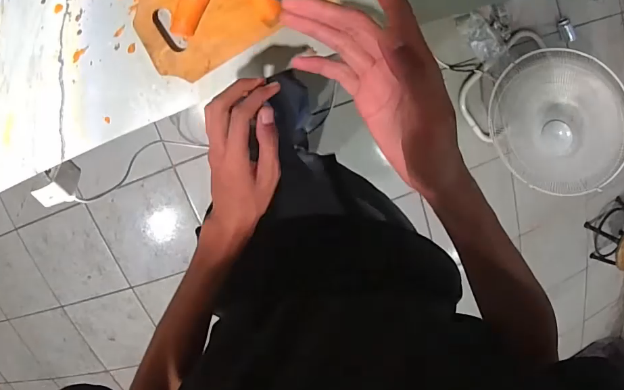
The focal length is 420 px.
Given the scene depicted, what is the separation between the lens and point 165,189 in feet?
4.890

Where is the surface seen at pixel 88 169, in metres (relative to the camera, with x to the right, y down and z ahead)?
(-0.794, -0.077, 1.327)

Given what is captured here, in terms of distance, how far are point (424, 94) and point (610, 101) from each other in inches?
46.33

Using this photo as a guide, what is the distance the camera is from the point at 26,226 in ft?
4.841

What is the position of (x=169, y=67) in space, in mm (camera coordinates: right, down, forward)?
(-167, -146, 449)

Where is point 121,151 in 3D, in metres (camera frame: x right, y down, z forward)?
(-0.661, -0.141, 1.329)

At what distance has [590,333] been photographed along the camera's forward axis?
6.648 feet

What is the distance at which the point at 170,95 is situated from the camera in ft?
1.556

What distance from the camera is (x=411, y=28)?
236 mm

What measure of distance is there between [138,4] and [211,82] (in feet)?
0.434

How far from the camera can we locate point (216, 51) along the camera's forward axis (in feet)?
1.474

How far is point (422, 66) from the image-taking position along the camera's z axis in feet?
0.764

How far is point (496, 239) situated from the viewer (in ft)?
0.988

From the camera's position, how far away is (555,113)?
1.133 m

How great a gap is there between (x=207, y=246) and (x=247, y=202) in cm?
6.5

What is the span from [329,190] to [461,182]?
1.112ft
